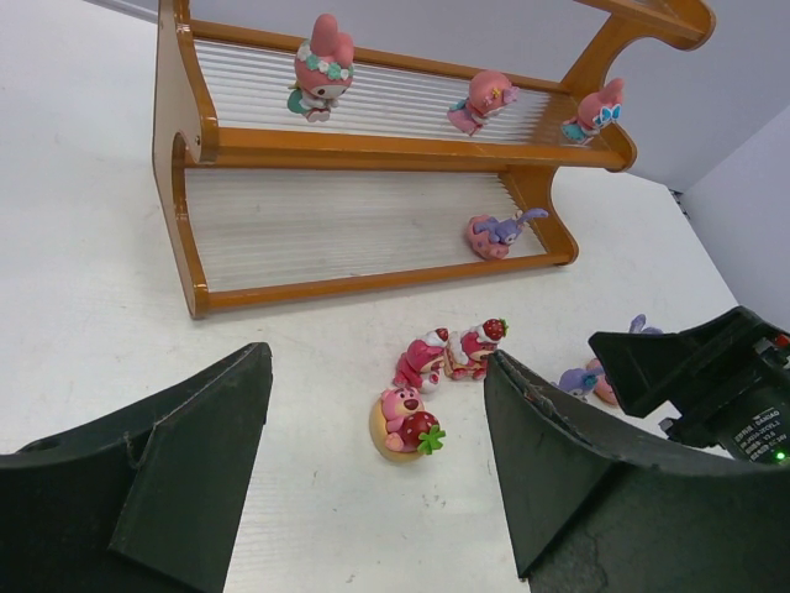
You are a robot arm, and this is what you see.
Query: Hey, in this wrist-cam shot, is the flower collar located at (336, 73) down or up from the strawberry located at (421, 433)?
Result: Up.
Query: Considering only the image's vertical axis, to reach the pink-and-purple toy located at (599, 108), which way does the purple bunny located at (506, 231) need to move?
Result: Up.
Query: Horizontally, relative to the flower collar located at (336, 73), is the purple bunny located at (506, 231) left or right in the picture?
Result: Right.
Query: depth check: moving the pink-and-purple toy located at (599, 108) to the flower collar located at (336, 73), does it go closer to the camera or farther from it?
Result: Closer.
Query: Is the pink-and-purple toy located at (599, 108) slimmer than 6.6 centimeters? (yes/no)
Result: Yes.
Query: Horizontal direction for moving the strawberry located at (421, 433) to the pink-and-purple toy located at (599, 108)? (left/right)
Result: Right.
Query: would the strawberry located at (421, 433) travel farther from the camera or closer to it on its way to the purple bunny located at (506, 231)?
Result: Farther.
